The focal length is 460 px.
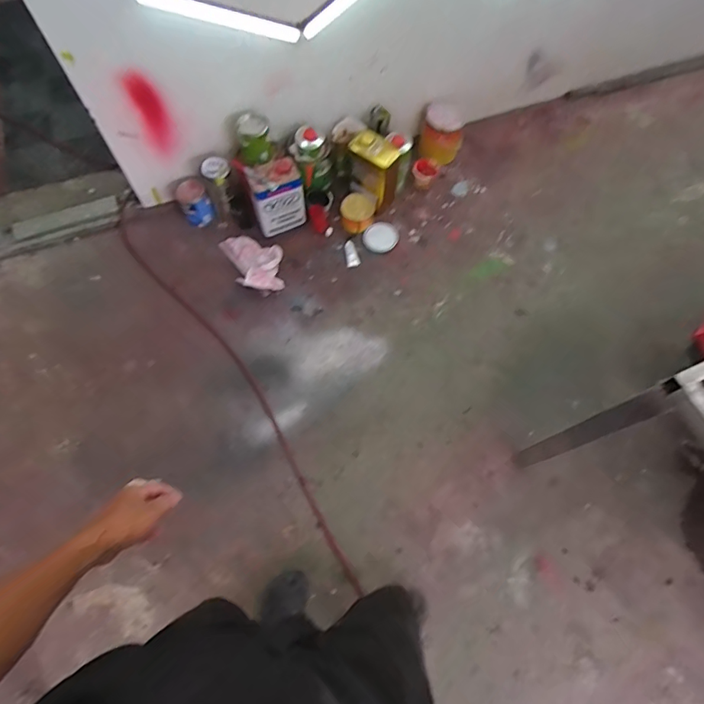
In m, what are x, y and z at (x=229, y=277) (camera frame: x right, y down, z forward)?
(-0.441, -0.267, 1.650)

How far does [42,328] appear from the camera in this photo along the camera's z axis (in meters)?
1.632

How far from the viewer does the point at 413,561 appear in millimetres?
1302

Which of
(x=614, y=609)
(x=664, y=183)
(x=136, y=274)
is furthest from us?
(x=664, y=183)

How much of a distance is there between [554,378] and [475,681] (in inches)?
40.01

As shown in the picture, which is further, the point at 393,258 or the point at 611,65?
the point at 611,65

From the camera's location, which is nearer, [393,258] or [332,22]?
[332,22]

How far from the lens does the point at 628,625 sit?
1257 millimetres

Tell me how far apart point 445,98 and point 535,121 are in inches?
19.73

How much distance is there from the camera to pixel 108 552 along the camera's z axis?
1.796 ft

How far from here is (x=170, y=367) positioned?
1.489 meters

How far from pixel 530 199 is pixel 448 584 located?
1425 millimetres

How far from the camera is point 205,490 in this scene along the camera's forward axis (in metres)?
1.383

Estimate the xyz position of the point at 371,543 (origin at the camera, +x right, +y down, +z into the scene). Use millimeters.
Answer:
(56, 555, 1328)

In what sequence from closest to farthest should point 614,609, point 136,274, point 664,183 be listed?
point 614,609 → point 136,274 → point 664,183

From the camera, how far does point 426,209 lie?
1.788 metres

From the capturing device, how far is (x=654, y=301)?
160.5cm

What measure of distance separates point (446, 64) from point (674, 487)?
1638mm

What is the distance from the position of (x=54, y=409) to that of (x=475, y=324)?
1461 mm

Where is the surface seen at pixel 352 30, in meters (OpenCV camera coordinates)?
(0.001, -0.997, 1.424)

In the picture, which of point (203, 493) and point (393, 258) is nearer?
point (203, 493)

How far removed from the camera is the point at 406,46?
5.169 ft

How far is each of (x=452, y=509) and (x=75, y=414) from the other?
122.4cm
